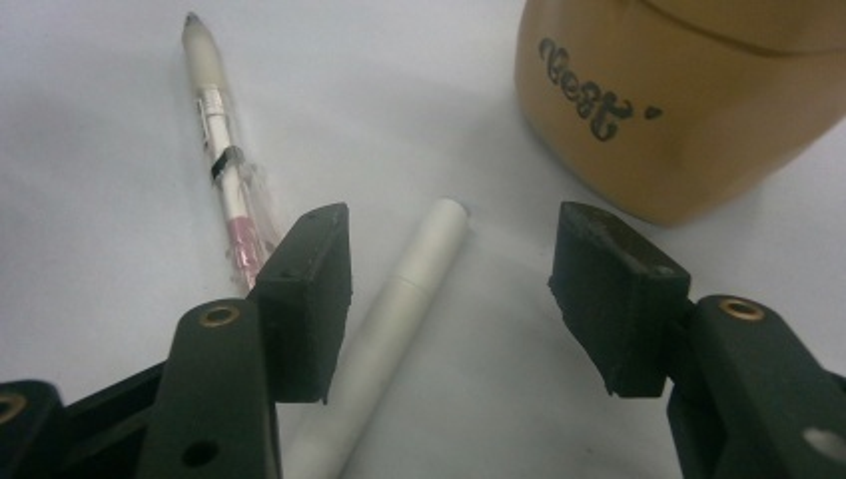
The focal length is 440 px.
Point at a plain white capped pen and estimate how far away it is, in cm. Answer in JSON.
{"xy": [400, 330], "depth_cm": 10.8}
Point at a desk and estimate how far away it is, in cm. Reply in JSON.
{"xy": [90, 150], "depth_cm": 15.4}
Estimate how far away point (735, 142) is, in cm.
8.9
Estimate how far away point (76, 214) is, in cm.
14.1
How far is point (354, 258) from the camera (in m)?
0.125
